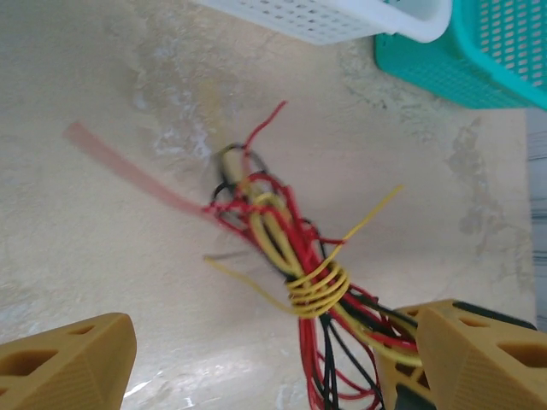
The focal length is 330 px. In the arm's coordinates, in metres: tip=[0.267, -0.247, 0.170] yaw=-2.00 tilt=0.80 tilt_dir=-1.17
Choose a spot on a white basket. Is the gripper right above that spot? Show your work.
White basket: at (318, 21)
Spot straight below the gripper: (140, 274)
Gap right in the image ≈ 0.104 m
Gap up in the image ≈ 0.184 m
Image right, in the arm's axes = (cos(yaw), sin(yaw)) = (cos(-2.00), sin(-2.00)) = (-0.416, -0.909)
Image up, in the arm's axes = (-sin(yaw), cos(yaw)) = (0.909, -0.416)
Move = gap right * image right + gap up * image up = 0.104 * (-0.416, -0.909) + 0.184 * (0.909, -0.416) = (0.124, -0.171) m
Goal = tip + move = (0.267, -0.247) + (0.124, -0.171) = (0.391, -0.418) m
Distance to move = sqrt(0.124^2 + (-0.171)^2) = 0.211 m
Lined up (within 0.02 m)? 0.211 >= 0.02, so no
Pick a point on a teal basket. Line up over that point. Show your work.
Teal basket: at (487, 63)
Spot straight below the gripper: (140, 274)
Gap right in the image ≈ 0.239 m
Gap up in the image ≈ 0.168 m
Image right, in the arm's axes = (cos(yaw), sin(yaw)) = (cos(-2.00), sin(-2.00)) = (-0.416, -0.909)
Image up, in the arm's axes = (-sin(yaw), cos(yaw)) = (0.909, -0.416)
Move = gap right * image right + gap up * image up = 0.239 * (-0.416, -0.909) + 0.168 * (0.909, -0.416) = (0.053, -0.287) m
Goal = tip + move = (0.267, -0.247) + (0.053, -0.287) = (0.320, -0.534) m
Distance to move = sqrt(0.053^2 + (-0.287)^2) = 0.292 m
Lined up already (within 0.02 m)? 0.292 >= 0.02, so no
